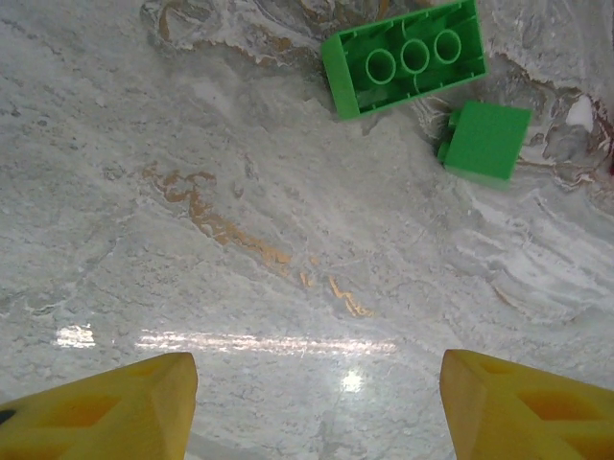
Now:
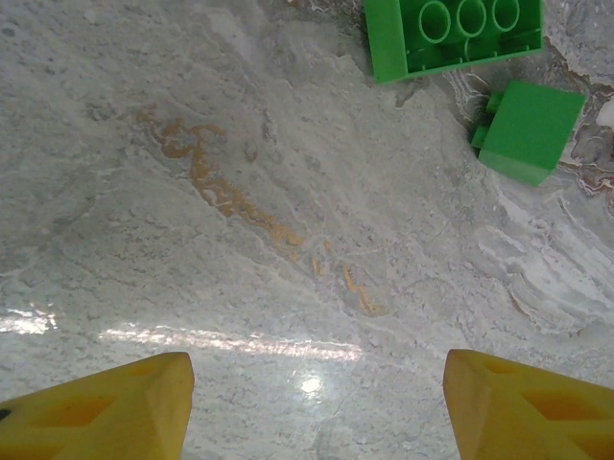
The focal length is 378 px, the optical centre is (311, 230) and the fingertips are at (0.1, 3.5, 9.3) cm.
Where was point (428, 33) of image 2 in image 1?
[375, 76]
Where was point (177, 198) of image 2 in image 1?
[180, 234]
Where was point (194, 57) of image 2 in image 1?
[183, 120]
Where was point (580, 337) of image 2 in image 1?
[575, 324]
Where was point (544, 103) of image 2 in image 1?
[496, 120]
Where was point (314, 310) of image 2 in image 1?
[306, 316]
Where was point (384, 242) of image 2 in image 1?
[364, 253]
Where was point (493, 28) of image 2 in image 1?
[437, 62]
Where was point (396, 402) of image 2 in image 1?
[392, 393]
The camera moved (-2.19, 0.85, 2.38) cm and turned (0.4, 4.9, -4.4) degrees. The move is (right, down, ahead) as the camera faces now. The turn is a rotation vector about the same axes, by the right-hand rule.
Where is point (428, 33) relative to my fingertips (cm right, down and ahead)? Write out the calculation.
In image 1: (375, 76)
Lens distortion: small
Corrected for the turn = (375, 76) rotated by (-0.4, -4.9, 4.4) degrees = (353, 85)
Parallax in x = 353 - 428 = -75 px
Pixels from centre = 353 - 311 = 42 px
Depth = (focal length * move right - pixels from centre * move ahead) / parallax = (378 * (-2.19) - 42 * 2.38) / (-75) = (-827.82 - 99.96) / (-75) = -927.78 / (-75) = 12.4 cm
Right of the camera ~ 3.9 cm
Down from the camera ~ -6.6 cm
Offset = (right, down, depth) - fingertips = (3.9, -6.6, 12.4) - (0.1, 3.5, 9.3) = (3.8, -10.1, 3.1) cm
Is that point where the fingertips would close? no
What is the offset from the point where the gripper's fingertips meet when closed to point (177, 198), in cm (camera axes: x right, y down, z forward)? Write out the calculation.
In image 1: (180, 234)
Lens distortion: small
Corrected for the turn = (180, 234) rotated by (-0.4, -4.9, 4.4) degrees = (143, 225)
Parallax in x = 143 - 177 = -34 px
Pixels from centre = 143 - 311 = -168 px
Depth = (focal length * move right - pixels from centre * move ahead) / parallax = (378 * (-2.19) - (-168) * 2.38) / (-34) = (-827.82 - (-399.84)) / (-34) = -427.98 / (-34) = 12.6 cm
Right of the camera = (x - centre x) * depth / focal length = (177 - 311) * 12.6 / 378 = -4.5 cm
Down from the camera = (y - centre y) * depth / focal length = (198 - 230) * 12.6 / 378 = -1.1 cm
Offset = (right, down, depth) - fingertips = (-4.5, -1.1, 12.6) - (0.1, 3.5, 9.3) = (-4.6, -4.6, 3.3) cm
Is that point where the fingertips would close? no
